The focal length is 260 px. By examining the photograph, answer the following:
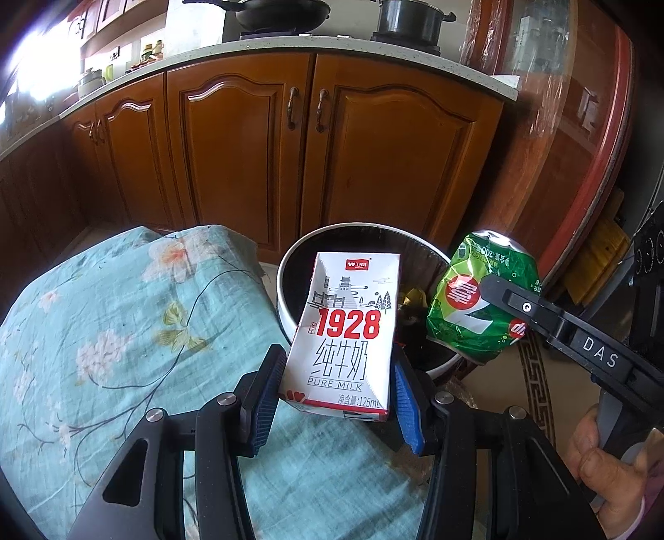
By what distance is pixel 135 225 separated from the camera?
825mm

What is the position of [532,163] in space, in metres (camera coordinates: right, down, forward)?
(0.458, -0.283, 0.410)

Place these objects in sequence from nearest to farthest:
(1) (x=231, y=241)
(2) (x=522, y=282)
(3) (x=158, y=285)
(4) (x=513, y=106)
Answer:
(2) (x=522, y=282), (3) (x=158, y=285), (1) (x=231, y=241), (4) (x=513, y=106)

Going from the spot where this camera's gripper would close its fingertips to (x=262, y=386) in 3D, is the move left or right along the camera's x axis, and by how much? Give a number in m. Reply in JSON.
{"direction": "left", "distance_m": 0.026}

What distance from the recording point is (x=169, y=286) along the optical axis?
20.9 centimetres

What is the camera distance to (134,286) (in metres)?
0.204

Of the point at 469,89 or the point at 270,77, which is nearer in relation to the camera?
the point at 469,89

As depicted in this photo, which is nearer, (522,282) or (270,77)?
(522,282)

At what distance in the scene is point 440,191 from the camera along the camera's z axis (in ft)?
1.827

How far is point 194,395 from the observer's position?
0.481 feet

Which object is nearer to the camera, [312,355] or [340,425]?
[312,355]

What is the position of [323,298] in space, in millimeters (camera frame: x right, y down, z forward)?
(-6, 6, 122)

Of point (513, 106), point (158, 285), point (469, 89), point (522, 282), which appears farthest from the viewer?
point (513, 106)

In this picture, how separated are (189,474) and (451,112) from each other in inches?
26.41

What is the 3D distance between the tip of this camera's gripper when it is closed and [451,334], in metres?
0.078

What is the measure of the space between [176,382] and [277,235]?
2.107 ft

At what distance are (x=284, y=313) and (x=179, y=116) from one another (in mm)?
708

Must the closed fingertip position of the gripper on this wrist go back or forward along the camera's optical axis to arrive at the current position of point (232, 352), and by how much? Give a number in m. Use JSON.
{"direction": "forward", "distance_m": 0.043}

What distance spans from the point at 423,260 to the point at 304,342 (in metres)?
0.209

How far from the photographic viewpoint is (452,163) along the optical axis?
49.9cm

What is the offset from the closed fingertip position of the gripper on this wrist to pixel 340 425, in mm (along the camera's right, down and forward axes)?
(4, 55, 17)

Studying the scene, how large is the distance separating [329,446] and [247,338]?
98 millimetres

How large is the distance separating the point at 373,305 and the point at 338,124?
1.739 feet

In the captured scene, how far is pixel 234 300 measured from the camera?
20.8 cm

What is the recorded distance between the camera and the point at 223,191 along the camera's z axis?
66.8cm

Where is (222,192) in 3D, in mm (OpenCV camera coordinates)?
(-336, -276, 671)

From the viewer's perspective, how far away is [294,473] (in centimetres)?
12.1
